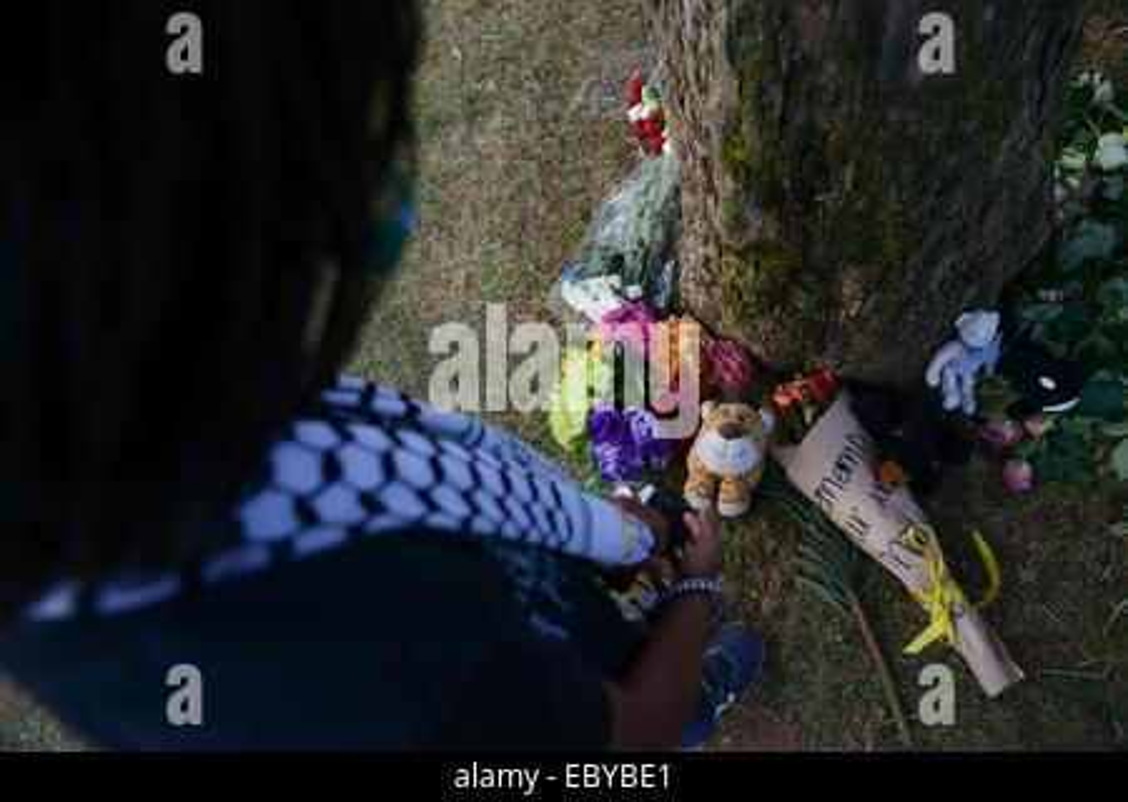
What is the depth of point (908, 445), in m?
2.38
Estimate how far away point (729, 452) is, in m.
2.38
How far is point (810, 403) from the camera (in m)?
2.43
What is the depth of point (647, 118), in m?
2.83
